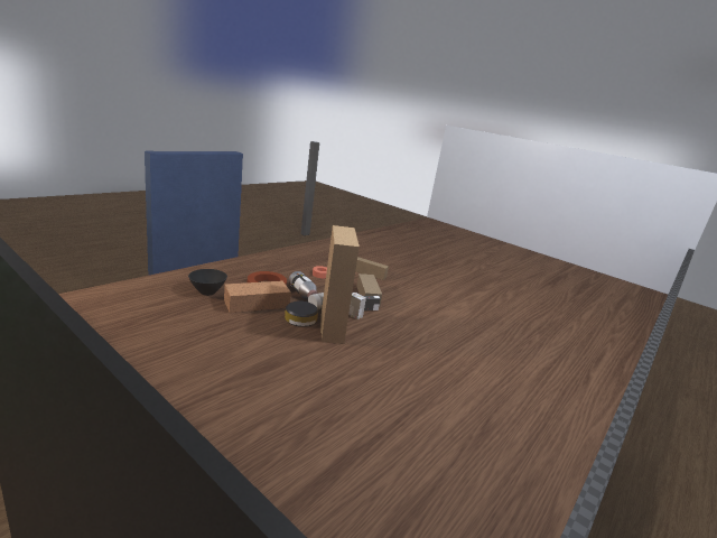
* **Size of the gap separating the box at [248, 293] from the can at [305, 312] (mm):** 26 millimetres
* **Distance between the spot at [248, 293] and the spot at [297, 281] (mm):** 174 millimetres
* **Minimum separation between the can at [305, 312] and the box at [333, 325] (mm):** 11 millimetres
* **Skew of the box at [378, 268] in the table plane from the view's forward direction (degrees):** 67°
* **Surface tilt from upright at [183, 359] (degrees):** 90°
